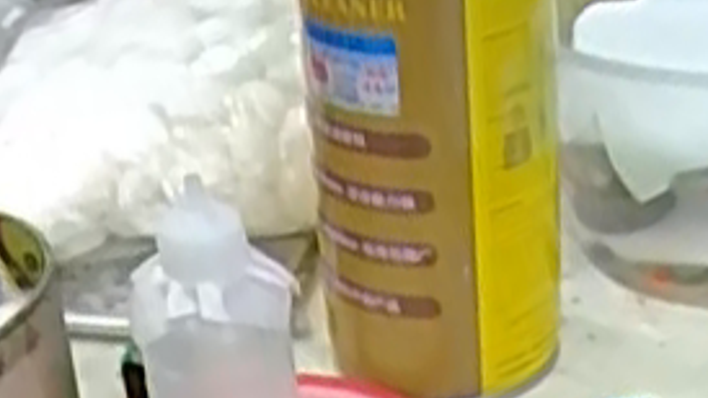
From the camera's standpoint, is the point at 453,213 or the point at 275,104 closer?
the point at 453,213

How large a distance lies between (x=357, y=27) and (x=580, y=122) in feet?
0.40

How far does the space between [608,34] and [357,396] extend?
0.14m

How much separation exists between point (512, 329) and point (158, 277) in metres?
0.11

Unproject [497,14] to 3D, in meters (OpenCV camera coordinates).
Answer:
(0.034, -0.044, 0.386)

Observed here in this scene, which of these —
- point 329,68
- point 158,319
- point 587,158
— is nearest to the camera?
point 158,319

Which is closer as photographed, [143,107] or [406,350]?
[406,350]

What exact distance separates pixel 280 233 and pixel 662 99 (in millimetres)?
127

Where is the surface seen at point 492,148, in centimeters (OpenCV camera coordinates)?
(3.4, -1.2, 39.5)

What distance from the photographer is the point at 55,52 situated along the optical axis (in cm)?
54.3

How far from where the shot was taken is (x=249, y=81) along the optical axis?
19.73 inches

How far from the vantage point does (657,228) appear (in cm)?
48.0

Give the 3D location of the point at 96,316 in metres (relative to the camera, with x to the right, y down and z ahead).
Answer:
(-0.077, 0.035, 0.480)

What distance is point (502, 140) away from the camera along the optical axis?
1.298 feet

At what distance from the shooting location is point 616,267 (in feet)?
1.61

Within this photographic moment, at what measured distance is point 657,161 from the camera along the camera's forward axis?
455 mm

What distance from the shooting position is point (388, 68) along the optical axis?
38.7 cm

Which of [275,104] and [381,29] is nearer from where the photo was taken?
[381,29]

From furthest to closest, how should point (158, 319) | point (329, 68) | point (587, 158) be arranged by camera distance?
point (587, 158), point (329, 68), point (158, 319)

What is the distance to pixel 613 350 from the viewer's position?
45.4 cm

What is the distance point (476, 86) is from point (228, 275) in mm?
79

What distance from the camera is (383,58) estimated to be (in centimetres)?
38.4

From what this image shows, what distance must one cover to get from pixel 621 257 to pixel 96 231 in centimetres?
16.1
